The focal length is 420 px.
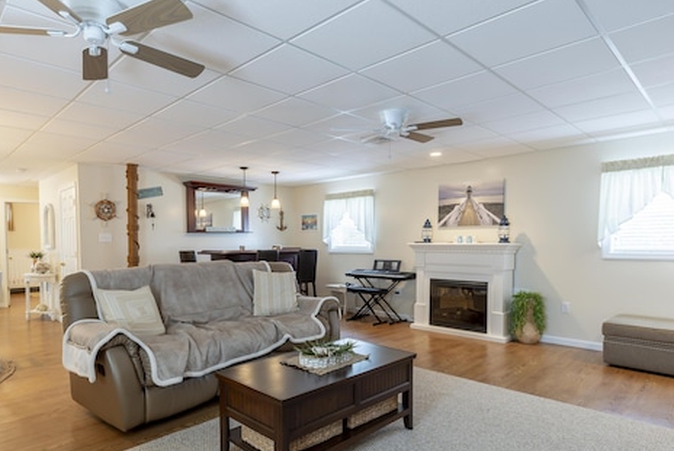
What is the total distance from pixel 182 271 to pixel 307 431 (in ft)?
6.79

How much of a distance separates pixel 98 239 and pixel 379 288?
163 inches

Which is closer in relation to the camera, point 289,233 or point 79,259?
point 79,259

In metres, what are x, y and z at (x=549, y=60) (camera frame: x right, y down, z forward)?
(1.26, -0.98, 2.75)

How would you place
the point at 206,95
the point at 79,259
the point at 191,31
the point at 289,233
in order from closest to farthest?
1. the point at 191,31
2. the point at 206,95
3. the point at 79,259
4. the point at 289,233

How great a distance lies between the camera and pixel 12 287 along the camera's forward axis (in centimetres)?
851

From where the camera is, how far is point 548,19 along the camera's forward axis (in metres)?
2.26

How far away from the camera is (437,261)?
5.84m

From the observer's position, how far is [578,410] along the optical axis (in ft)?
10.0

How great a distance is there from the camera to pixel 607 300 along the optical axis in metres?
4.87

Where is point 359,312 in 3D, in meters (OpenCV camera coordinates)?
(0.33, 1.35, 6.49)

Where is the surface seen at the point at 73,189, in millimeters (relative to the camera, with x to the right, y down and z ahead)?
(-3699, -497, 5577)

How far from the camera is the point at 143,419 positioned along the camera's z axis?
2434 millimetres

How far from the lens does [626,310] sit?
4.76 m

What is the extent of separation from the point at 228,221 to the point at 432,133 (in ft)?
13.1

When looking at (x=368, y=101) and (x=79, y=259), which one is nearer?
(x=368, y=101)

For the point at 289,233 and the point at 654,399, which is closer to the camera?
the point at 654,399

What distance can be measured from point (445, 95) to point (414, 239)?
3.39m

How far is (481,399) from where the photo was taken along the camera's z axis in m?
3.19

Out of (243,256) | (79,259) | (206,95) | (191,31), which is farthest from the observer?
(243,256)

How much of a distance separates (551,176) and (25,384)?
584 cm

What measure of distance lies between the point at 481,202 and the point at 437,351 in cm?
220

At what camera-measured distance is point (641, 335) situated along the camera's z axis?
13.4 ft
